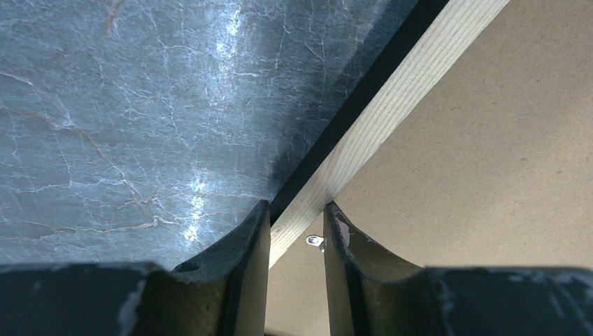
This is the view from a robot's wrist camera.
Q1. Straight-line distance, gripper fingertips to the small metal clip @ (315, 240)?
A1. Looks like 0.037 m.

